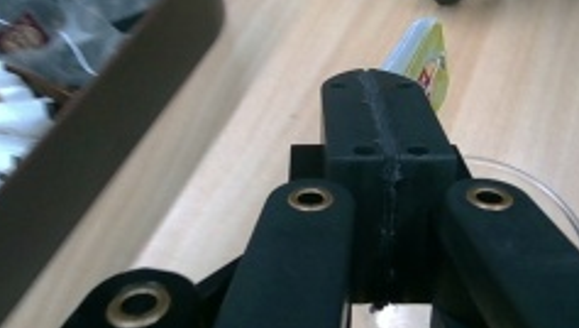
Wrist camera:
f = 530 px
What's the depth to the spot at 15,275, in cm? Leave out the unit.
22.4

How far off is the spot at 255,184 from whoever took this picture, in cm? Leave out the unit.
26.0

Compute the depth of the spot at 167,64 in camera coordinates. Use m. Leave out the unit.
0.260

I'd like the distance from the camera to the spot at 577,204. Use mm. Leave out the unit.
254

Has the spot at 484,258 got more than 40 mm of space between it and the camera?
Yes

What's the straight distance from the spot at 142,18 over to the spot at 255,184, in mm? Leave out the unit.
91

